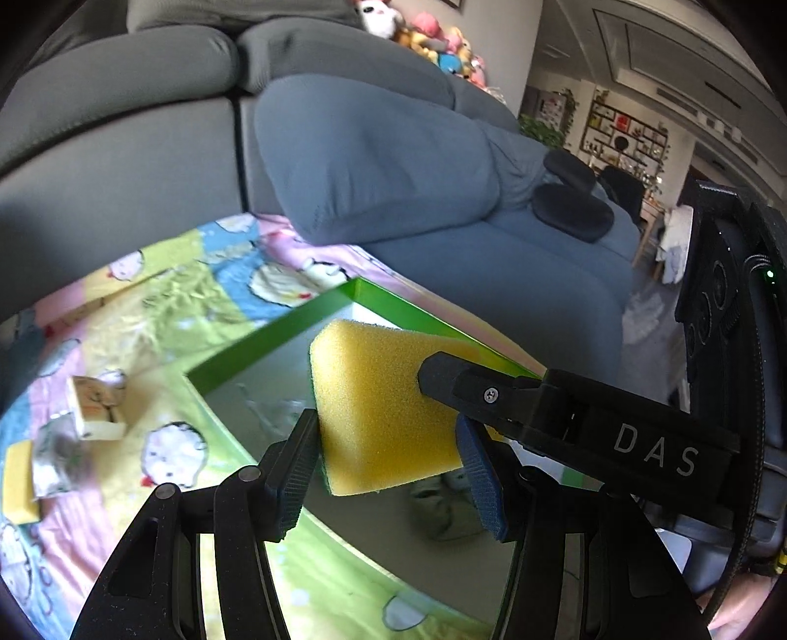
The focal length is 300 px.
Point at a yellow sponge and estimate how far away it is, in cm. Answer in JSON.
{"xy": [386, 434], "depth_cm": 11.2}
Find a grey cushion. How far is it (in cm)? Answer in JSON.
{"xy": [181, 180], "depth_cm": 42.6}
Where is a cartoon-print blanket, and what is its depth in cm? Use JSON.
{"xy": [148, 316], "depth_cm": 34.1}
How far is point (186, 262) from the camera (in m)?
0.454
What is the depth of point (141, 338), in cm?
30.5
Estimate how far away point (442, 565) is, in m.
0.174
